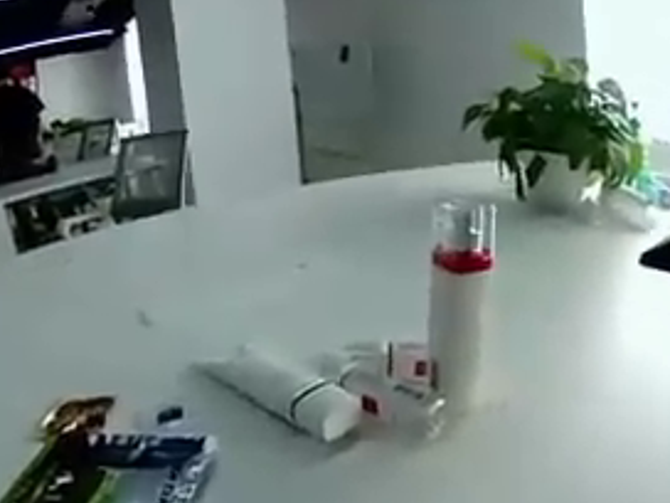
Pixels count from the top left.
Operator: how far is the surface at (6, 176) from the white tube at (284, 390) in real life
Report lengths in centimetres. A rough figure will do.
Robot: around 340 cm
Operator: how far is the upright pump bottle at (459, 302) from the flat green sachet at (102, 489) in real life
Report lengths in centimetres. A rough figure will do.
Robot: around 29 cm
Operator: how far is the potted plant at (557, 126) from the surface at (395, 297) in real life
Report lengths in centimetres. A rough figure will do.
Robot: around 60 cm
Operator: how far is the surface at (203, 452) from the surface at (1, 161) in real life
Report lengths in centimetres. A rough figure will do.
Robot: around 400 cm
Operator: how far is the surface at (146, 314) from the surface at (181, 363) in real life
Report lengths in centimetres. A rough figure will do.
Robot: around 15 cm
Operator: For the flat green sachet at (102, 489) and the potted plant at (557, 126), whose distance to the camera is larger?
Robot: the potted plant
